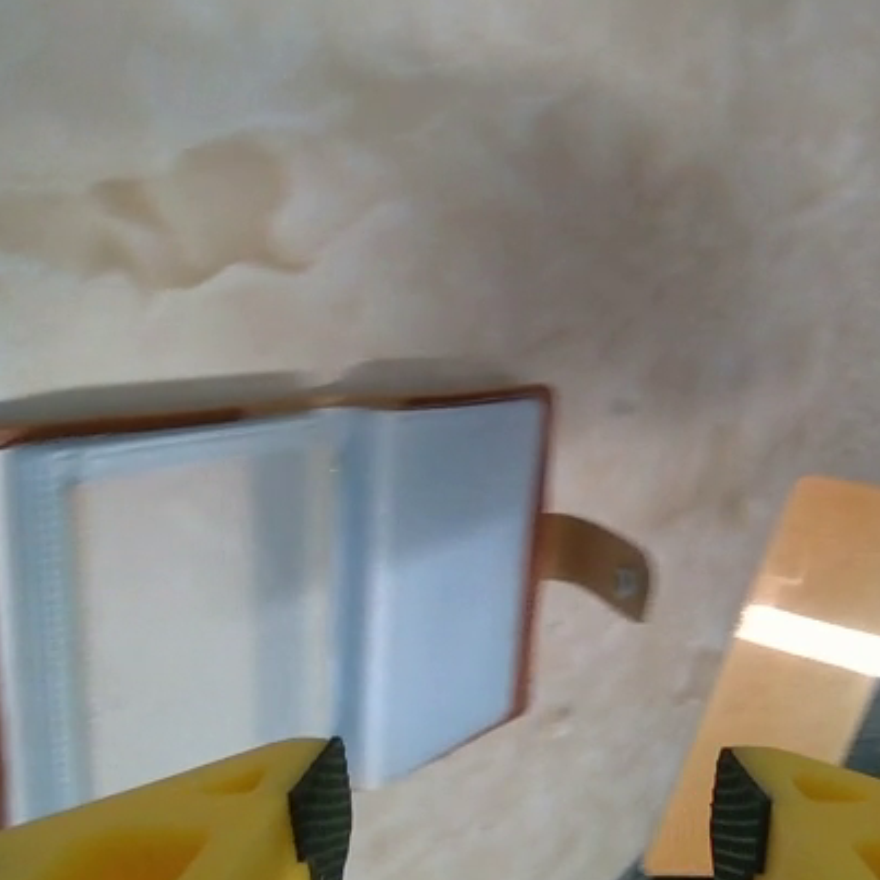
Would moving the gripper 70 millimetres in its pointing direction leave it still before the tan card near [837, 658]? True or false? false
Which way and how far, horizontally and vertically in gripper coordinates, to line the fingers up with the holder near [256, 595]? 56 millimetres left; 28 millimetres down
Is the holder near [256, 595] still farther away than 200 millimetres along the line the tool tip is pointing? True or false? false
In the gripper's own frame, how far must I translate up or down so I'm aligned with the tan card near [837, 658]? 27 millimetres down
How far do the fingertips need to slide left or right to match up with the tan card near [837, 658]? 55 millimetres right
